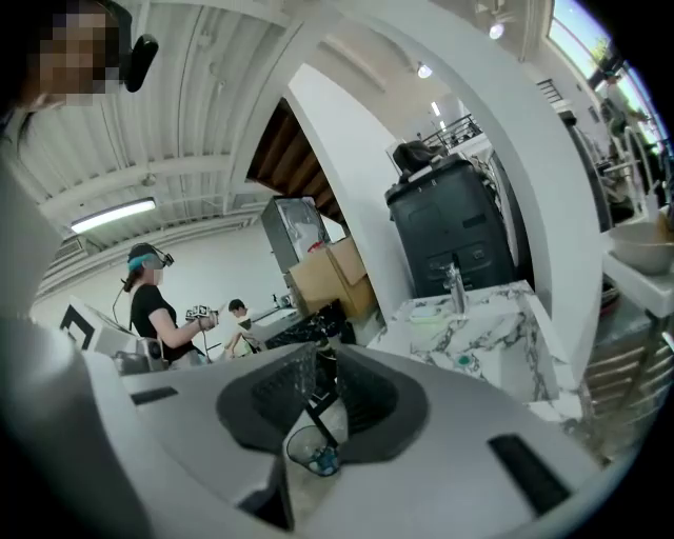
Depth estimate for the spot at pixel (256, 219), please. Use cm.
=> 313.0
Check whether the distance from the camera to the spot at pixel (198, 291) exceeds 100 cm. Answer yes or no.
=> Yes
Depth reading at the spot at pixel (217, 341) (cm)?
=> 232.7
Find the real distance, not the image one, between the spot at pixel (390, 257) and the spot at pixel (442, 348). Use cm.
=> 70.8
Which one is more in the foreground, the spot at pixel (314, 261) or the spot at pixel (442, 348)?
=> spot at pixel (442, 348)
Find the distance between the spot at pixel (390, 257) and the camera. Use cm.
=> 106.0
